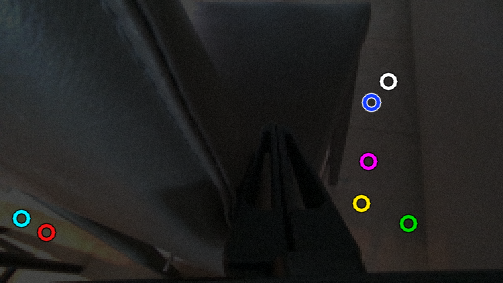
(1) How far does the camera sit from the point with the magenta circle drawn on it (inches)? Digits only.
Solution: 32
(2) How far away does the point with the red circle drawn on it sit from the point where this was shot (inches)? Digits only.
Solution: 36
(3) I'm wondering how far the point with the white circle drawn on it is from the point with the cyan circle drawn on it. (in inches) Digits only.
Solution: 62
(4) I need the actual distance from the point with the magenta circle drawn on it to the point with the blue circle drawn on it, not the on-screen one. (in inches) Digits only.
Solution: 11
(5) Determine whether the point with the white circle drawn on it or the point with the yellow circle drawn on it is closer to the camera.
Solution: point with the yellow circle drawn on it
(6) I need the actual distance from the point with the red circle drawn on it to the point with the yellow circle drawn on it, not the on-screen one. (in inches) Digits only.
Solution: 44
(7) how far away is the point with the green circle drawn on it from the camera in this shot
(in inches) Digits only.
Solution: 27
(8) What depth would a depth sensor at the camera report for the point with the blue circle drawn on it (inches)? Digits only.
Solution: 38
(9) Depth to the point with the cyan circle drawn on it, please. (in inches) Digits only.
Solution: 39
